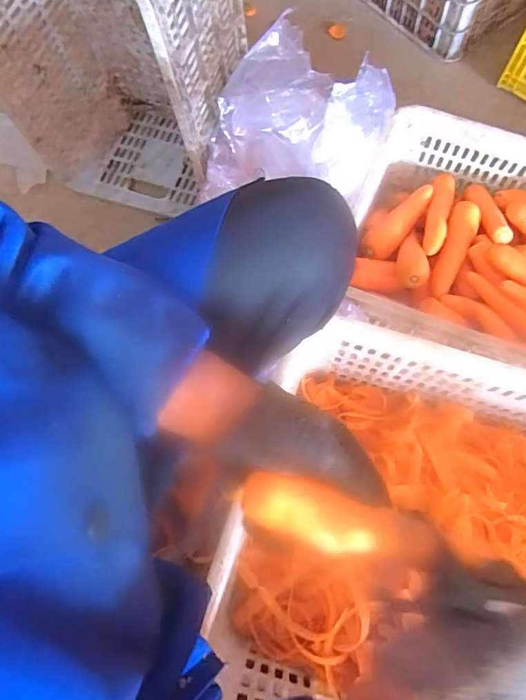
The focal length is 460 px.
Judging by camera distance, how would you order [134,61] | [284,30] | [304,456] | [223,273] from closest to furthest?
[304,456] → [223,273] → [284,30] → [134,61]

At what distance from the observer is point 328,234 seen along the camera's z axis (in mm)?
415

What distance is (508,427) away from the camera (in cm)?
70.6

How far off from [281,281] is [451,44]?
100.8 centimetres

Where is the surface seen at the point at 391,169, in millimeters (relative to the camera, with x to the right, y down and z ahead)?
(242, -341, 824)

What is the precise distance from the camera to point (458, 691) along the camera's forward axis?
25.8cm

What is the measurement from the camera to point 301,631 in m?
0.60

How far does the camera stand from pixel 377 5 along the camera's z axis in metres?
1.10

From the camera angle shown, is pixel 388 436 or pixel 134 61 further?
pixel 134 61

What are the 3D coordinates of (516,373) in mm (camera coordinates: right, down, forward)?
(297, 26, 519)

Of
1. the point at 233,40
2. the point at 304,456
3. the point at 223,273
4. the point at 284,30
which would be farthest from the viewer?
the point at 233,40

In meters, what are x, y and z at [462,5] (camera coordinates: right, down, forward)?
(0.442, -0.766, 0.924)

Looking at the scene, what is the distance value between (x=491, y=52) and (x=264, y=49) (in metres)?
0.87

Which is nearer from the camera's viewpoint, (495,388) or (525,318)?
(495,388)

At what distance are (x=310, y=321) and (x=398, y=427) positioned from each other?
33.3 centimetres

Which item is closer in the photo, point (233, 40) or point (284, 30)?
point (284, 30)

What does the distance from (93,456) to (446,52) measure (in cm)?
121.9

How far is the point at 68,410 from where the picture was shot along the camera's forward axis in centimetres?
26.4

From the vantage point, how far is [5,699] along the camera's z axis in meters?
0.21

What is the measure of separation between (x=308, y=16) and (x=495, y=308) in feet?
3.37

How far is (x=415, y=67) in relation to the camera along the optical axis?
42.29 inches

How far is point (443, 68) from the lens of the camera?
1062 mm

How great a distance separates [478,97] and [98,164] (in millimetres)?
911
